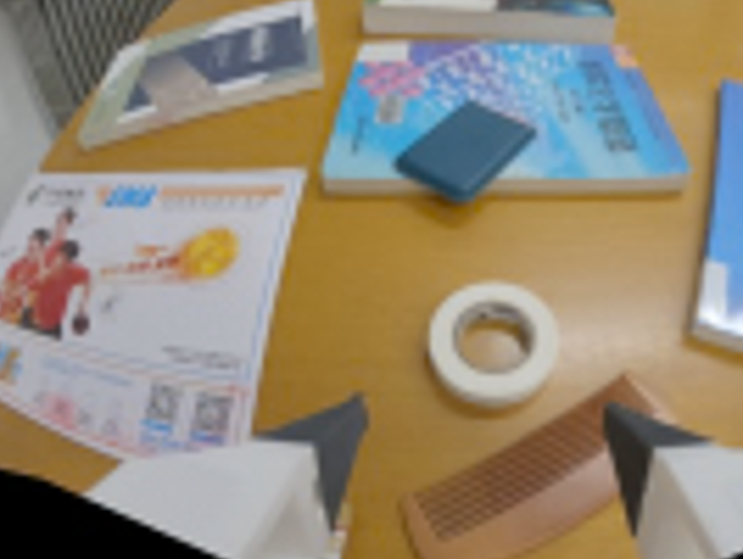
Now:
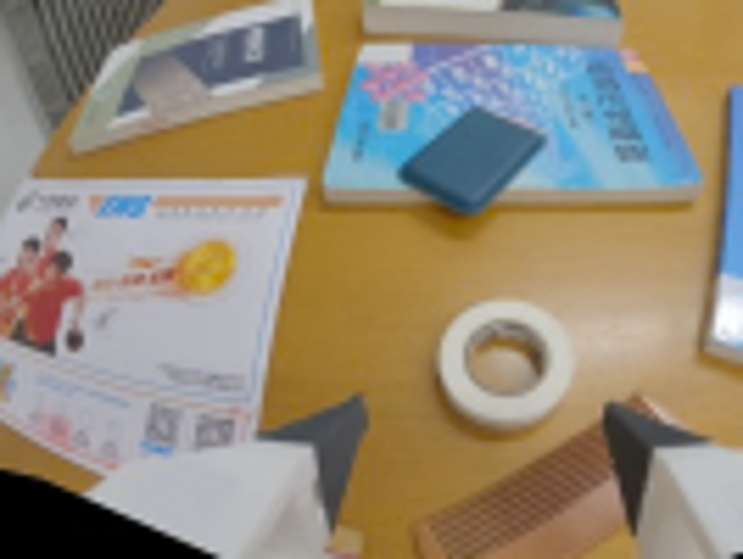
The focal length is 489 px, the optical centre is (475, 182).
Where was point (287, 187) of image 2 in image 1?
[288, 177]
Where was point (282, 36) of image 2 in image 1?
[284, 35]
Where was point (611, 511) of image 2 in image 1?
[599, 490]
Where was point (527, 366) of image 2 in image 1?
[516, 346]
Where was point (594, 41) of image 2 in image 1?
[588, 39]
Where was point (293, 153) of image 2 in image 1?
[293, 146]
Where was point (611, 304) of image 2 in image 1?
[598, 288]
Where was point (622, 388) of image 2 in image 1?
[608, 370]
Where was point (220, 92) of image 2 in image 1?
[225, 88]
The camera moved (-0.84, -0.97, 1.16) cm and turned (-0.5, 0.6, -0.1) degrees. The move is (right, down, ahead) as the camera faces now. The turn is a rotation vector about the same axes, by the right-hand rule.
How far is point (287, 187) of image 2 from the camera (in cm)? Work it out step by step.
Match in image 1: (288, 177)
Lens distortion: too large to triangulate
Depth by eye ≈ 31.7 cm
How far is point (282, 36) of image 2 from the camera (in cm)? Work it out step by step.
Match in image 1: (284, 35)
Lens distortion: too large to triangulate
Depth by eye ≈ 43.8 cm
